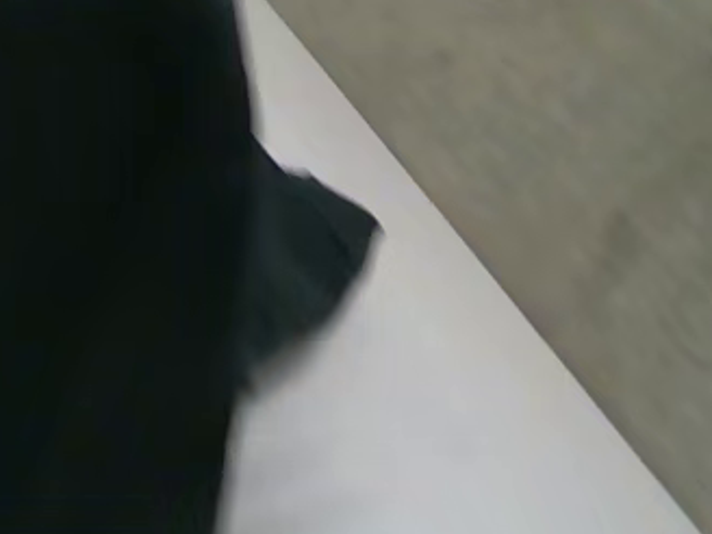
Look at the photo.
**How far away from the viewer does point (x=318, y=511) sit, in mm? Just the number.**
382

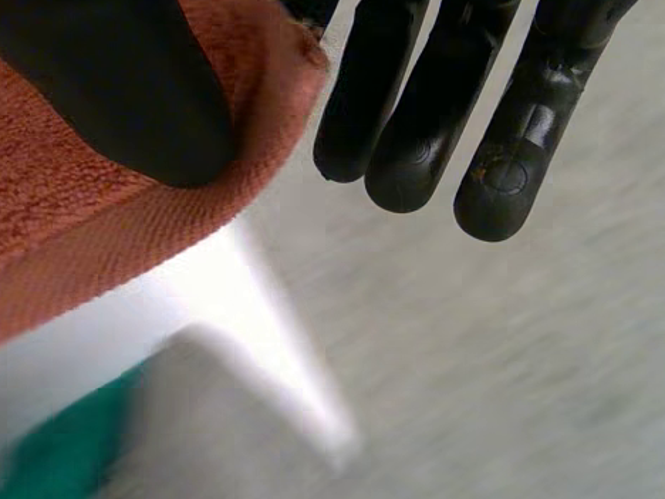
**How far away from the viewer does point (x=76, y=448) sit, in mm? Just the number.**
281

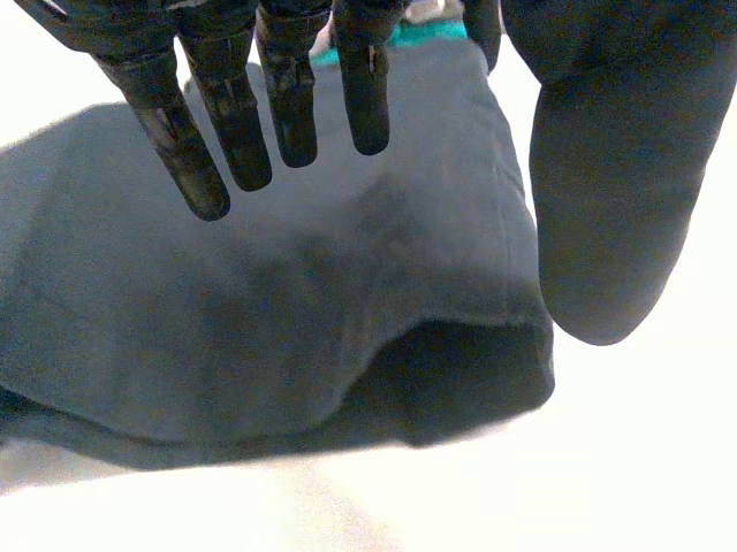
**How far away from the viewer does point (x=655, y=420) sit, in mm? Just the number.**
244

